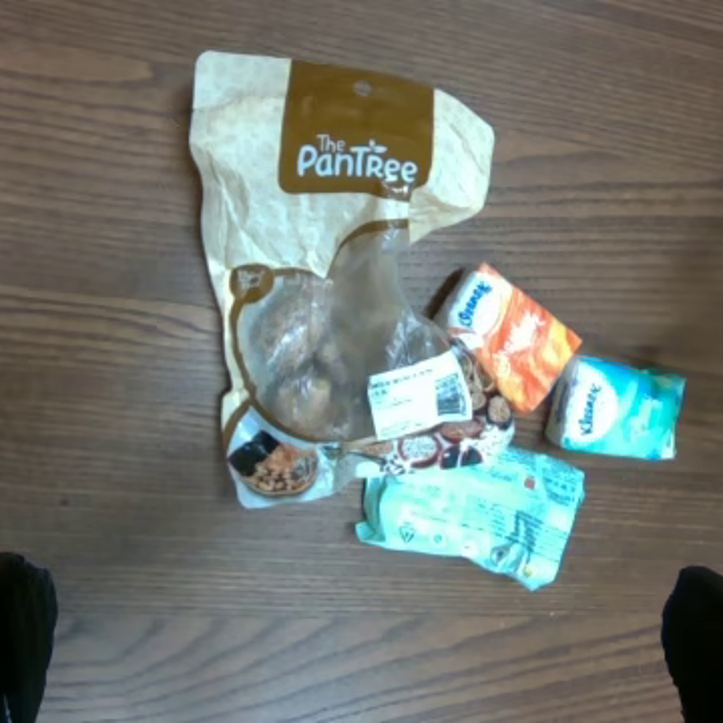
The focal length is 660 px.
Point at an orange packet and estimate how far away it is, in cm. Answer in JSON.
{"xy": [499, 322], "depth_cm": 34.7}
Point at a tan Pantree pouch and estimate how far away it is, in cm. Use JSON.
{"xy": [342, 153], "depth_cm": 28.7}
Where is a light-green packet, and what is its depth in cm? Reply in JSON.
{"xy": [485, 513], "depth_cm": 34.5}
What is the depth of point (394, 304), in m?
0.30
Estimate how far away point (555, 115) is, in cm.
39.0
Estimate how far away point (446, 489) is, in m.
0.34
